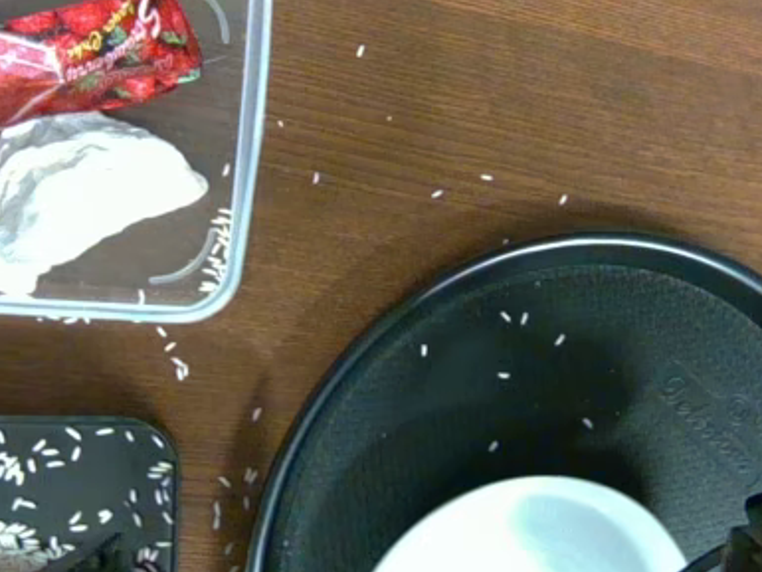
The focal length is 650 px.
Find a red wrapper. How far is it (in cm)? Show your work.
Position in the image: (103, 52)
Opposite edges: (20, 18), (40, 113)
Apparent size = √((40 − 20)² + (113 − 18)²) = 97 px
Actual size ≈ 4.2 cm
Distance from the camera = focal length × actual size / apparent size = 650 × 4.2 / 97 = 28.1 cm
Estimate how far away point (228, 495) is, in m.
0.307
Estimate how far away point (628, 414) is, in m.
0.348
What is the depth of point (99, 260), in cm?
29.5
